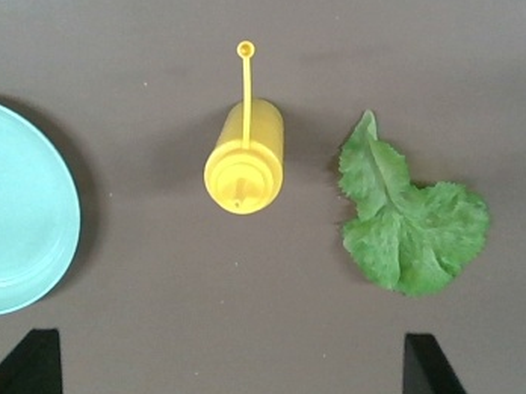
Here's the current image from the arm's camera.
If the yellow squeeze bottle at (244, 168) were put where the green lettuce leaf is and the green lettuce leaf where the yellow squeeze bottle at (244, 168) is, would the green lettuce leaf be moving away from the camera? No
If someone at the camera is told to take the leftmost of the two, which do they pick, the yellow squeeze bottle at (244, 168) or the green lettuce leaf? The yellow squeeze bottle
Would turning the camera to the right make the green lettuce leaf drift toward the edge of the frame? No
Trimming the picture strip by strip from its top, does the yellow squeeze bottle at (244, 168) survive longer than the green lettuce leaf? No
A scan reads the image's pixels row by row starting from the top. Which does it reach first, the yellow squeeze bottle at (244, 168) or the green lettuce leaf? The yellow squeeze bottle
